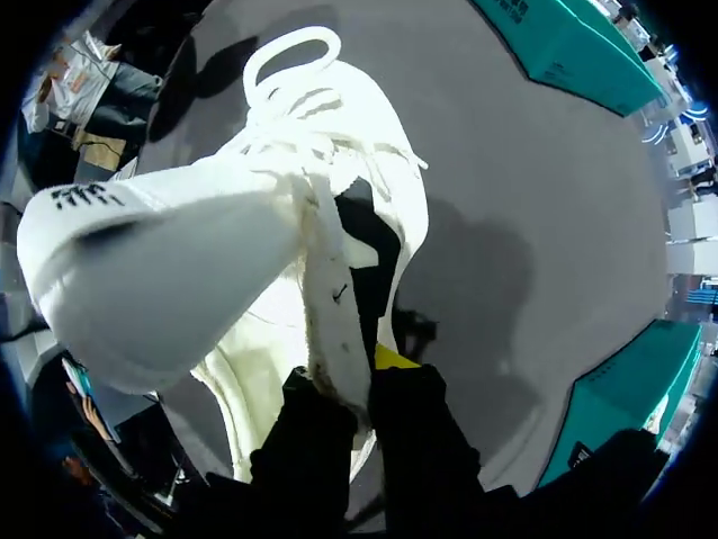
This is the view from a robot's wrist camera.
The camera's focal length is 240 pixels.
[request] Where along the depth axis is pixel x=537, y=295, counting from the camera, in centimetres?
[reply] 19.1 centimetres
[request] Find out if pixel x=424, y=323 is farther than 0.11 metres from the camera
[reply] yes
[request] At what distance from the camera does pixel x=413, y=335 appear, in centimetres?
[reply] 20.4 centimetres
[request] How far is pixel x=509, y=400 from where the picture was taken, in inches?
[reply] 7.6 inches
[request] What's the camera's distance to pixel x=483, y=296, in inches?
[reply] 7.8 inches
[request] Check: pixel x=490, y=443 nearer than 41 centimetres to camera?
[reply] yes
